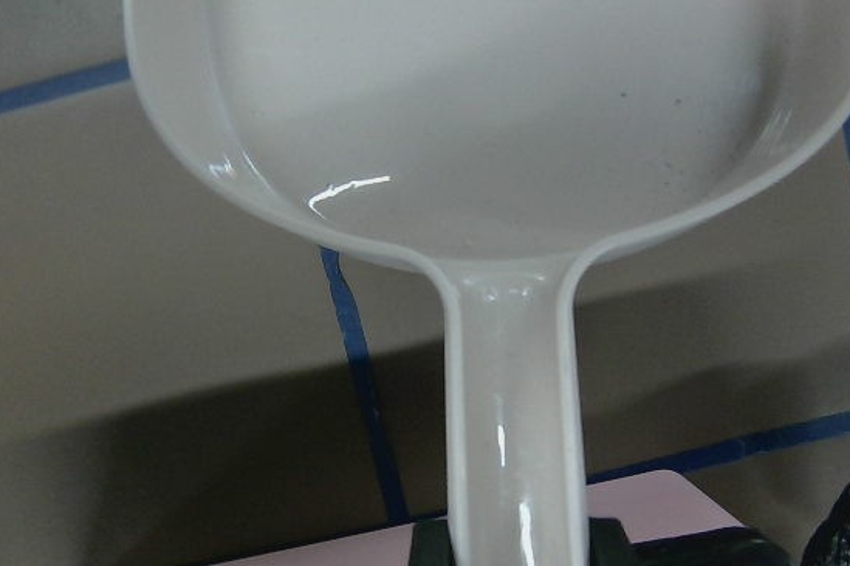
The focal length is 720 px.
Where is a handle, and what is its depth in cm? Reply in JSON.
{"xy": [513, 410], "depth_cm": 15.5}
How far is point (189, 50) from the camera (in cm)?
22.5
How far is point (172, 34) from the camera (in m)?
0.220
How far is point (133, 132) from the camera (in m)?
0.323
